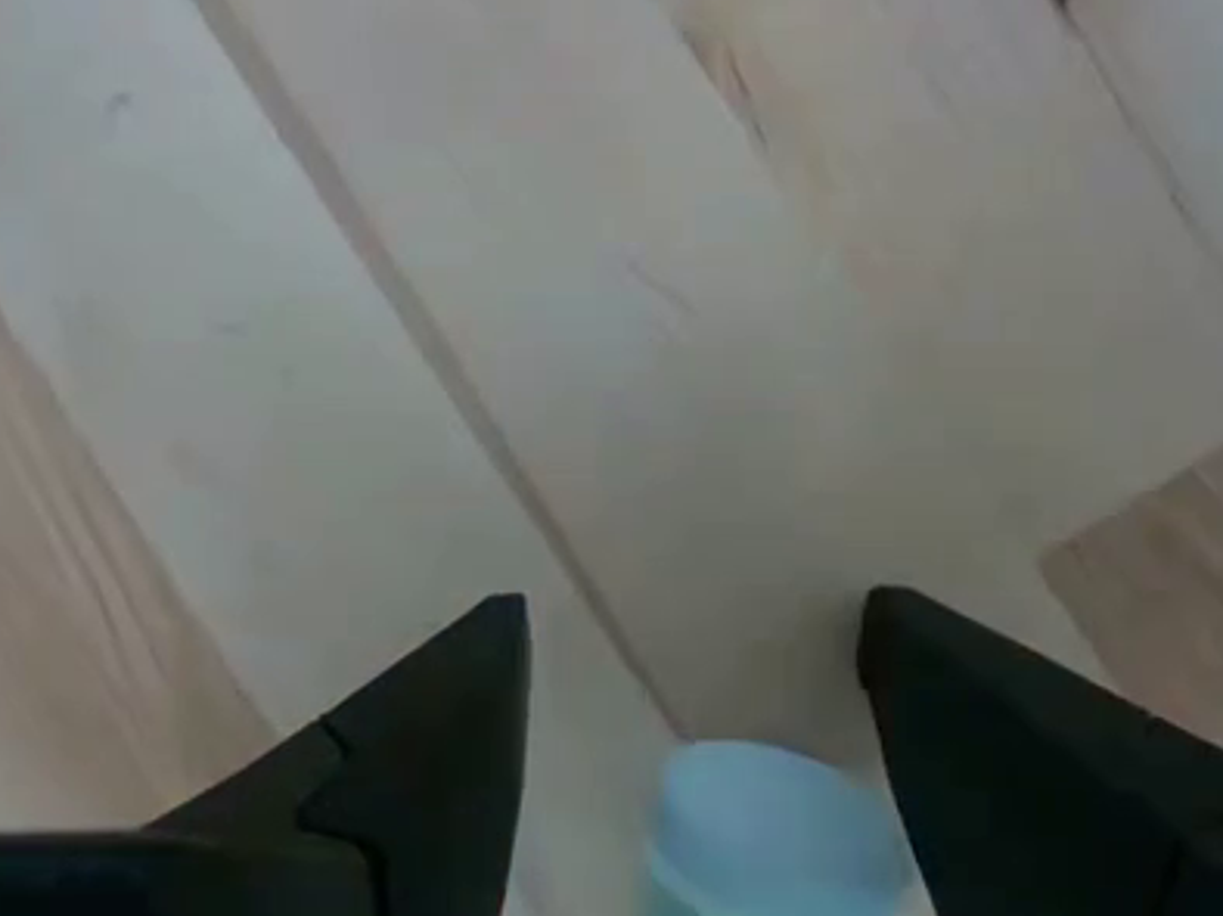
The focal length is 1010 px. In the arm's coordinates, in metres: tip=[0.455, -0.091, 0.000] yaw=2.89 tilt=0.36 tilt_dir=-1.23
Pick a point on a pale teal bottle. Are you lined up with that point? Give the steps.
Pale teal bottle: pixel (777, 846)
Going straight down, the gripper lands at: (704, 628)
Offset right in the picture ≈ 0.009 m
Offset up in the picture ≈ -0.022 m
Picture right, in the arm's axes = (cos(yaw), sin(yaw)) = (cos(2.89), sin(2.89)) = (-0.969, 0.249)
Picture up, in the arm's axes = (-sin(yaw), cos(yaw)) = (-0.249, -0.969)
Move = offset right × picture right + offset up × picture up = 0.009 × (-0.969, 0.249) + (-0.022) × (-0.249, -0.969) = (-0.003, 0.024) m
Goal = tip + move = (0.455, -0.091) + (-0.003, 0.024) = (0.452, -0.067) m
Length of the move = √((-0.003)² + 0.024²) = 0.024 m
Lined up (within 0.02 m)? 0.024 ≥ 0.02, so no
